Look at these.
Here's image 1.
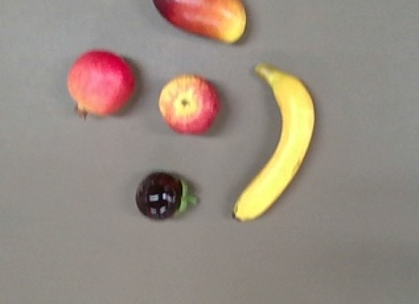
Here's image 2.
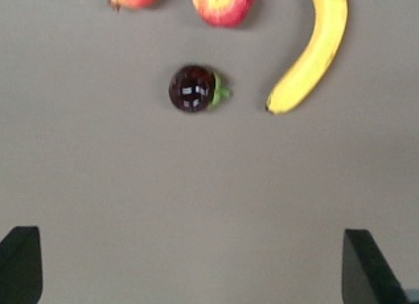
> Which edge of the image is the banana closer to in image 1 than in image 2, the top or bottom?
bottom
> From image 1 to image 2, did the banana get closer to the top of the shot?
yes
